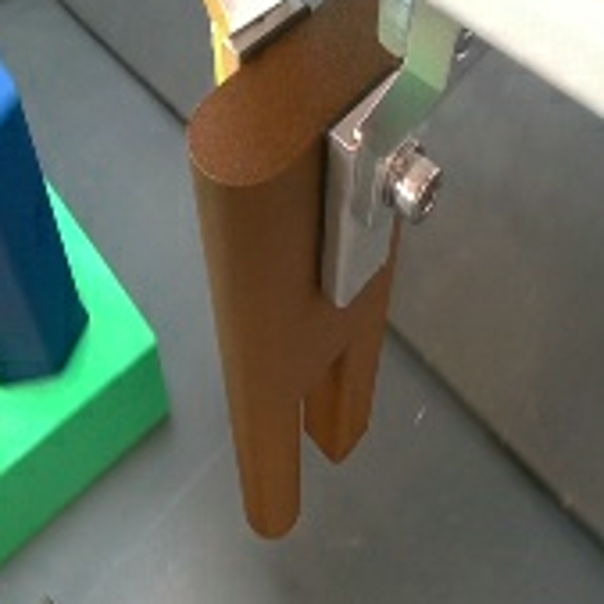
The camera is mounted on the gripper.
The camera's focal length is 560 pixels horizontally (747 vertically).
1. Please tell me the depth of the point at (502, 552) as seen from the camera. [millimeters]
281 mm.
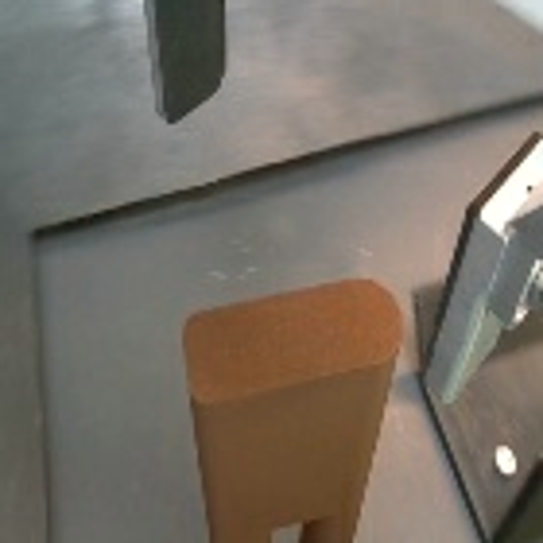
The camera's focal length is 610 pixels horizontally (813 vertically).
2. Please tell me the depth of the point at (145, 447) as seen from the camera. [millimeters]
320 mm.
